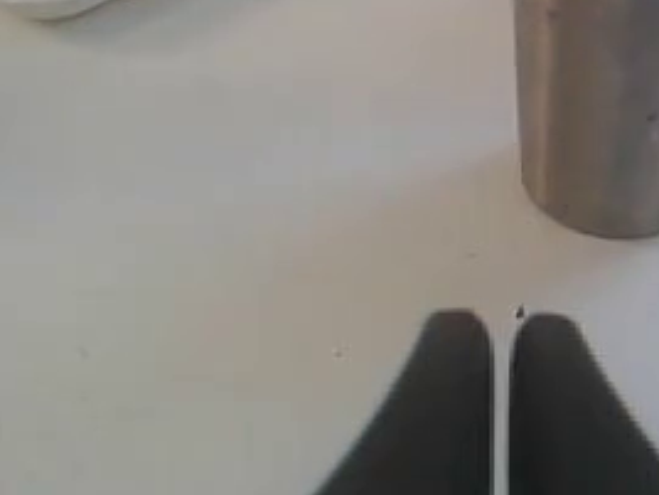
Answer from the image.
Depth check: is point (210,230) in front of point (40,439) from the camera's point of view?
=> no
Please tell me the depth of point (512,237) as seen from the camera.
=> 37.6 centimeters
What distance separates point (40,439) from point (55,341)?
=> 3.4 centimeters
